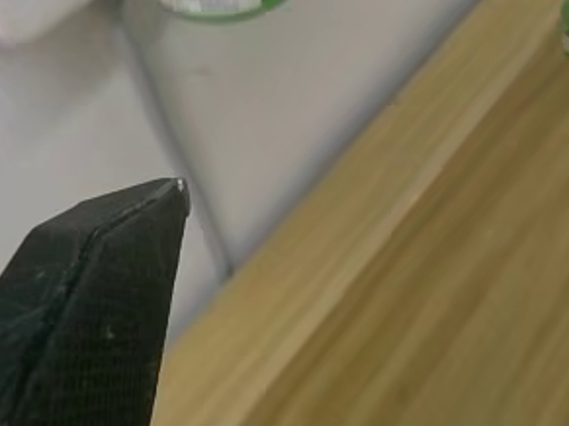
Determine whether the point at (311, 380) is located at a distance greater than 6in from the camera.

Yes.

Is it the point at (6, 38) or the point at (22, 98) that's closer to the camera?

Between the point at (6, 38) and the point at (22, 98), the one closer to the camera is the point at (6, 38).

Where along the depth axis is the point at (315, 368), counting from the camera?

The camera is separated from the point at (315, 368) by 14.4in.

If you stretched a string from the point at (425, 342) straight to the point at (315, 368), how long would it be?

Going straight from the point at (425, 342) to the point at (315, 368) covers 2.0in.

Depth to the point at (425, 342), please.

From the viewpoint of this photo, the point at (425, 342) is 14.0in away.

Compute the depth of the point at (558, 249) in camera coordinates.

From where the picture was taken, the point at (558, 249) is about 14.2in away.

